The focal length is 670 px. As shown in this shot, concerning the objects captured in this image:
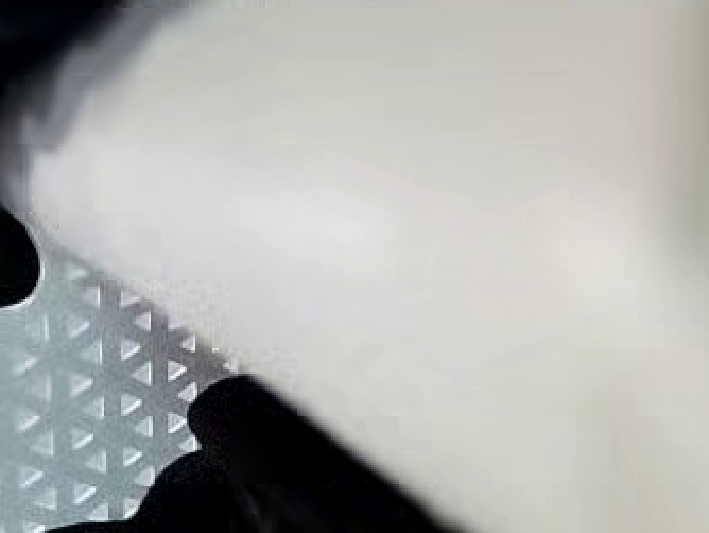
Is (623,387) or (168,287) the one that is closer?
(623,387)

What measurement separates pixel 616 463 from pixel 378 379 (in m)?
0.027

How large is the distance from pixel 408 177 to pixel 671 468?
0.036 m

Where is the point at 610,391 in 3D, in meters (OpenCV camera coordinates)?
(0.023, 0.012, 0.066)

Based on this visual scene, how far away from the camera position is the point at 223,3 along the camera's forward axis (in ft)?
0.240

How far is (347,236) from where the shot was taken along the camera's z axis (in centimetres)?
7.4

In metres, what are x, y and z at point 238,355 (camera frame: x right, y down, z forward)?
(-0.018, 0.013, 0.099)

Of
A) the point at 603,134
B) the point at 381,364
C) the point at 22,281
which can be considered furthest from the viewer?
the point at 22,281

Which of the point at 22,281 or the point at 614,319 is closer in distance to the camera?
the point at 614,319

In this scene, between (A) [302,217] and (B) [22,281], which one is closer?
(A) [302,217]

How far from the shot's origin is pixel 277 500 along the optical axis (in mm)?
92

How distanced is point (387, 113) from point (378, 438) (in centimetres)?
4.3

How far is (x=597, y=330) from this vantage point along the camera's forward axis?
65 millimetres

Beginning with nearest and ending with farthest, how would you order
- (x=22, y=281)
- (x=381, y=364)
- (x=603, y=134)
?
1. (x=603, y=134)
2. (x=381, y=364)
3. (x=22, y=281)

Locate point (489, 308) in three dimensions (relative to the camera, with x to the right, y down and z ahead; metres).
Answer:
(0.013, 0.004, 0.070)

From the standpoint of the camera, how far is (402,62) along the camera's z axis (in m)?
0.067

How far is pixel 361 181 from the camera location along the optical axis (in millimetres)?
71

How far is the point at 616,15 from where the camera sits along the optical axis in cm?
6.0

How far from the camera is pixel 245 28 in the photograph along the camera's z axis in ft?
0.239

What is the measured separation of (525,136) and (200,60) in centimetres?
3.7

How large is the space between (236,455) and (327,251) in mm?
41

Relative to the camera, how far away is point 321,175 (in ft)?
0.239
